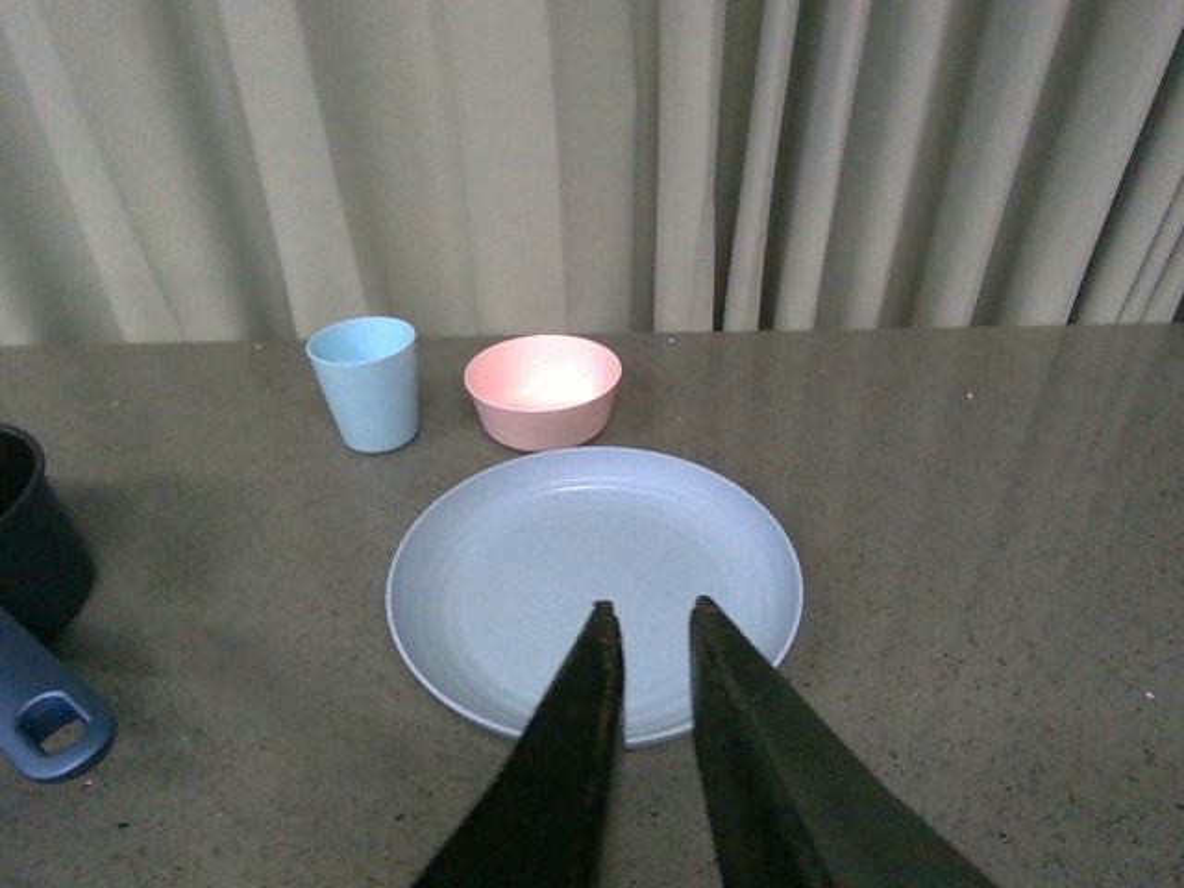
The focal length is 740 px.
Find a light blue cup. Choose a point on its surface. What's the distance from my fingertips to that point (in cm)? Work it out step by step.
Where the fingertips would meet: pixel (650, 618), depth ~ 10.0 cm
Light blue cup: pixel (383, 415), depth ~ 52.5 cm
Ahead = object depth - fingertip depth = 52.5 - 10.0 = 42.5 cm
Right of the fingertips ~ -15.7 cm
Down from the fingertips ~ -4.9 cm
Straight-line distance = sqrt(ahead**2 + right**2 + down**2) = sqrt(42.5**2 + (-15.7)**2 + (-4.9)**2) = 45.6 cm
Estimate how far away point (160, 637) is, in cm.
39.9
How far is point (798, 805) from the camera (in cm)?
6.4
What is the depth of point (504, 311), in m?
0.702
